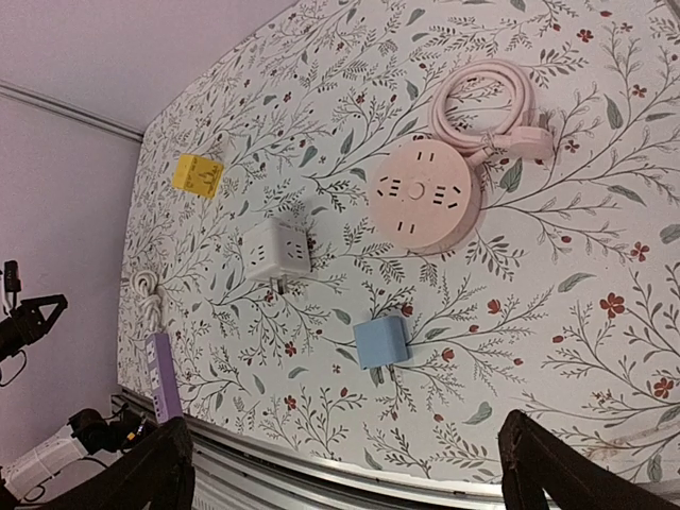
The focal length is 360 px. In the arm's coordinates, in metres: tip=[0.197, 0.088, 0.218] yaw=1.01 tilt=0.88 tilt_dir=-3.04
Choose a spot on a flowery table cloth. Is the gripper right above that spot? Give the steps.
Flowery table cloth: at (546, 318)
Going straight down, the gripper lands at: (506, 363)
Offset right in the image: about 0.036 m
Offset up in the image: about 0.033 m
Image right, in the arm's axes = (cos(yaw), sin(yaw)) = (cos(1.01), sin(1.01)) = (0.532, 0.847)
Image up, in the arm's axes = (-sin(yaw), cos(yaw)) = (-0.847, 0.532)
Move = offset right * image right + offset up * image up = 0.036 * (0.532, 0.847) + 0.033 * (-0.847, 0.532) = (-0.009, 0.048) m
Goal = tip + move = (0.197, 0.088) + (-0.009, 0.048) = (0.188, 0.136) m
Distance to move = sqrt((-0.009)^2 + 0.048^2) = 0.049 m
Lined up (within 0.02 m)? 0.049 >= 0.02, so no
